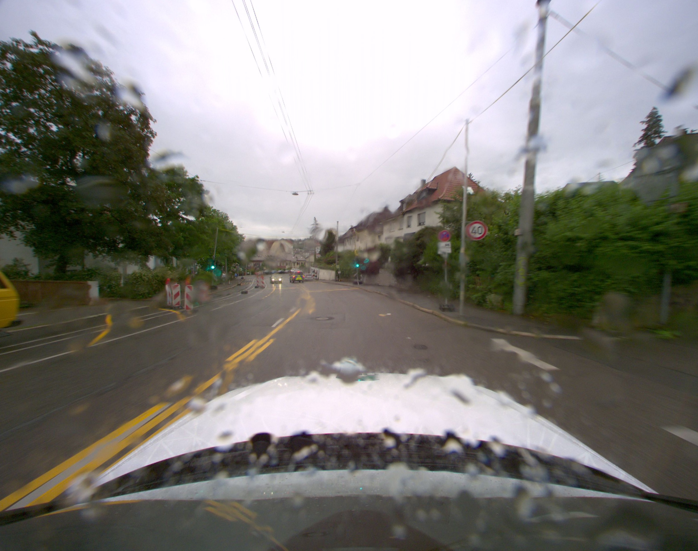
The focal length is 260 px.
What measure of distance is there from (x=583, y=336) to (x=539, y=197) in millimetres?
5260

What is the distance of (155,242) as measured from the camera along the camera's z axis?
18.4 meters

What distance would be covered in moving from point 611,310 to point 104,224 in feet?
82.1

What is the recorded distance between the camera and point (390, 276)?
81.4 ft

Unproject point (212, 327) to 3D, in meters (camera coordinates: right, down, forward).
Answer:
(-4.25, 1.59, 7.85)

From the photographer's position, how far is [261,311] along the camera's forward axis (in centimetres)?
1093

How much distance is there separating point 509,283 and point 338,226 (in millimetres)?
36160

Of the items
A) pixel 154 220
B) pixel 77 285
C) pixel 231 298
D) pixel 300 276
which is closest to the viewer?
pixel 77 285

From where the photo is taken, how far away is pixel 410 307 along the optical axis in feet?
36.8

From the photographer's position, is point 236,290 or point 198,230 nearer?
point 198,230

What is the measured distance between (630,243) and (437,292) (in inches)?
382

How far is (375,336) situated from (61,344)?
291 inches

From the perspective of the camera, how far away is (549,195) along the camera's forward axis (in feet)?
26.9

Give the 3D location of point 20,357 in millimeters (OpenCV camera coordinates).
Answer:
(-6633, 1641, 5203)

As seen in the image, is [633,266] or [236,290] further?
[236,290]

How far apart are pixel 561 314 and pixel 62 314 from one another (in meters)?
17.5

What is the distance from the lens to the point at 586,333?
5.71 meters

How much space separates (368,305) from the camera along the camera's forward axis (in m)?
12.2

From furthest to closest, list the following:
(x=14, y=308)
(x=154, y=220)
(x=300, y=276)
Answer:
(x=300, y=276) → (x=154, y=220) → (x=14, y=308)

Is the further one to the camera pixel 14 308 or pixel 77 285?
pixel 77 285

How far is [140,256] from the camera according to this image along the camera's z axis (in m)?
17.1

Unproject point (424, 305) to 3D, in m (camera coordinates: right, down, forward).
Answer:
(2.91, 1.29, 10.77)

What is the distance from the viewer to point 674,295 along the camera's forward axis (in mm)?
6084
